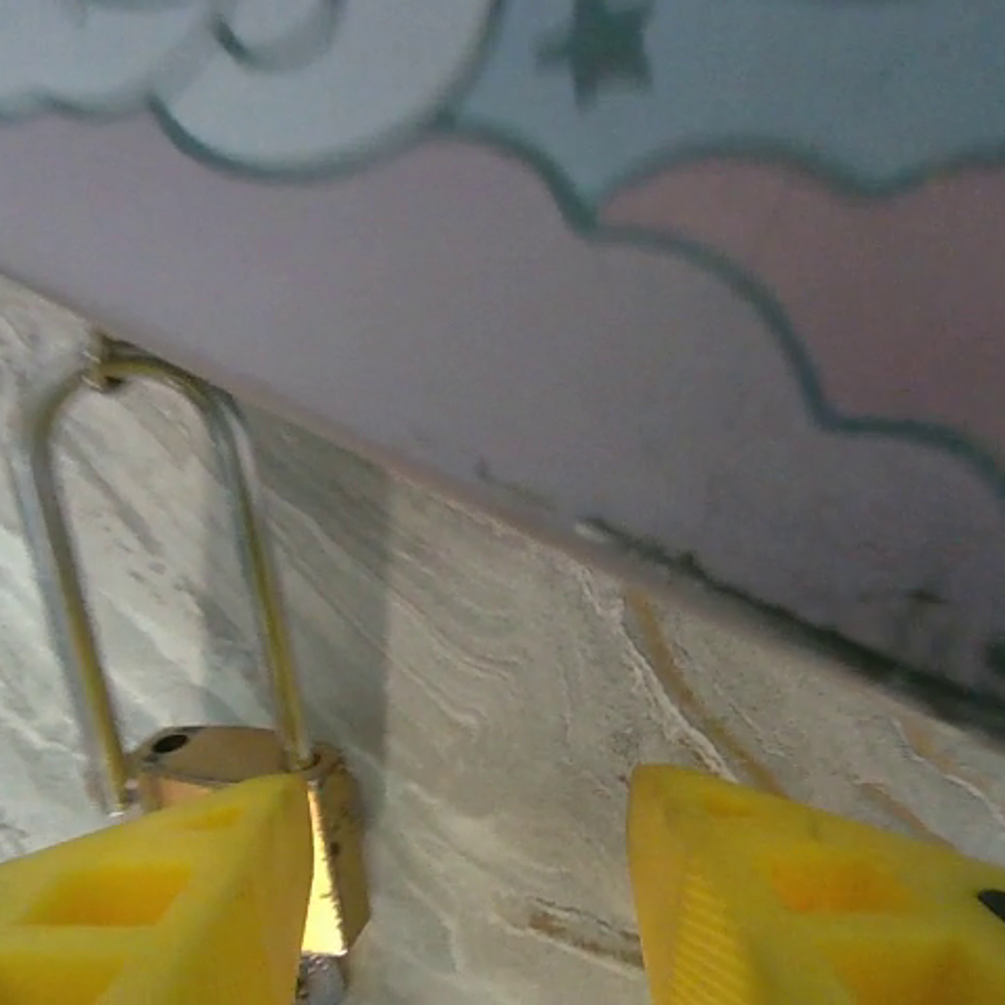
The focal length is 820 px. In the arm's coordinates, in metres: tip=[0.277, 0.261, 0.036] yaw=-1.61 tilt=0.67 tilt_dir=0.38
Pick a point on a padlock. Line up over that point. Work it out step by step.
Padlock: pixel (181, 763)
Where the gripper would land: (510, 785)
Gap right in the picture ≈ -0.040 m
Gap up in the picture ≈ 0.004 m
Picture right, in the arm's axes = (cos(yaw), sin(yaw)) = (cos(-1.61), sin(-1.61)) = (-0.039, -0.999)
Picture up, in the arm's axes = (-sin(yaw), cos(yaw)) = (0.999, -0.039)
Move = gap right · picture right + gap up · picture up = -0.040 · (-0.039, -0.999) + 0.004 · (0.999, -0.039) = (0.006, 0.040) m
New position = tip + move = (0.277, 0.261) + (0.006, 0.040) = (0.283, 0.301) m
Distance to move = √(0.006² + 0.040²) = 0.040 m
Already lined up (within 0.02 m)? 0.040 ≥ 0.02, so no
